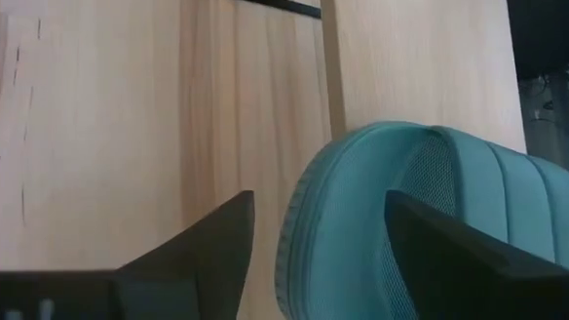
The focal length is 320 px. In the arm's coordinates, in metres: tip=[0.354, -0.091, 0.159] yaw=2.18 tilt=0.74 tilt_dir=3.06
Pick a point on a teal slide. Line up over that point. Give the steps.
Teal slide: at (479, 185)
Where the gripper would land: (324, 199)
Offset right in the image ≈ 0.056 m
Offset up in the image ≈ 0.006 m
Image right, in the arm's axes = (cos(yaw), sin(yaw)) = (cos(2.18), sin(2.18)) = (-0.572, 0.820)
Image up, in the arm's axes = (-sin(yaw), cos(yaw)) = (-0.820, -0.572)
Move = offset right × image right + offset up × image up = 0.056 × (-0.572, 0.820) + 0.006 × (-0.820, -0.572) = (-0.037, 0.042) m
Goal = tip + move = (0.354, -0.091) + (-0.037, 0.042) = (0.317, -0.049) m
Distance to move = √((-0.037)² + 0.042²) = 0.056 m
Already lined up (within 0.02 m)? 0.056 ≥ 0.02, so no
